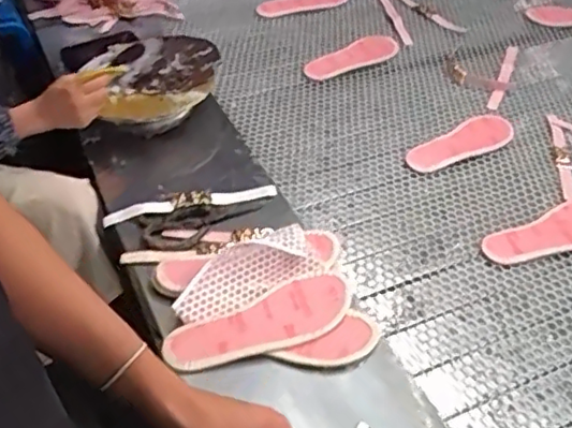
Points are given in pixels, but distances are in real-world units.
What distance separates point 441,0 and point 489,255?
0.784 m

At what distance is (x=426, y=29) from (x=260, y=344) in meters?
0.886

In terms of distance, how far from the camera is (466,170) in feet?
3.565

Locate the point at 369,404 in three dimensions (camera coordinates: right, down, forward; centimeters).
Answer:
(9.5, 21.7, 74.9)

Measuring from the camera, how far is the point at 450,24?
1392 millimetres

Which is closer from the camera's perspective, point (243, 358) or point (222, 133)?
point (243, 358)

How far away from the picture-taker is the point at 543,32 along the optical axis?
55.62 inches

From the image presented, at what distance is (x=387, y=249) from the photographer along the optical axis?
970 mm

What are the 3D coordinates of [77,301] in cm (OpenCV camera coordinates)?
(-15.9, 6.7, 50.4)

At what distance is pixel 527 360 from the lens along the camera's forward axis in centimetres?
83.7

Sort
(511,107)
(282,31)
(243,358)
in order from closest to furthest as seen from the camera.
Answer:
(243,358) < (511,107) < (282,31)

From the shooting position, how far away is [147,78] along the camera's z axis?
1.095m

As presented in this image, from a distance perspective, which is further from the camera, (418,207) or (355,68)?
(355,68)

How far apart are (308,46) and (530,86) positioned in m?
0.447

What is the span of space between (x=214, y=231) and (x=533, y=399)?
18.40 inches

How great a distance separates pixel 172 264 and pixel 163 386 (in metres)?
0.388

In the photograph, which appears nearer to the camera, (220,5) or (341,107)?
(341,107)

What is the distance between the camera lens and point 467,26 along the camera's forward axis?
55.10 inches

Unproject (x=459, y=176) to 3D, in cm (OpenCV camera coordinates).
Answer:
(28.3, -6.1, 107.9)

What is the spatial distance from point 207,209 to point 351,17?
71.6cm

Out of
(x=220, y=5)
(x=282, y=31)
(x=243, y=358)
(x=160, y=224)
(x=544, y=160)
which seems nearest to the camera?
(x=243, y=358)

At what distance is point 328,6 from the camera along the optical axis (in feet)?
4.840

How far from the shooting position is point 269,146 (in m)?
1.123
